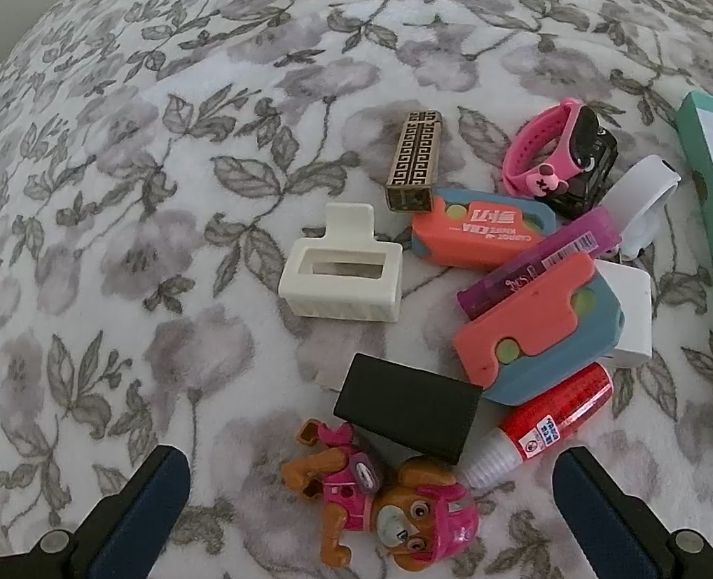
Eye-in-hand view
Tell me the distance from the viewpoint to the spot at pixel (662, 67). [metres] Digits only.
0.238
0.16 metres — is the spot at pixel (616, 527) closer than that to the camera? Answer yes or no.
yes
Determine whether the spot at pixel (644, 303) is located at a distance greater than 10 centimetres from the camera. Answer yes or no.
yes
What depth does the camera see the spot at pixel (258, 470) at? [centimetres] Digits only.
18.5
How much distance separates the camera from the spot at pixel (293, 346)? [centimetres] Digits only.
20.6
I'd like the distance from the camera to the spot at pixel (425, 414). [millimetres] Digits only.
151
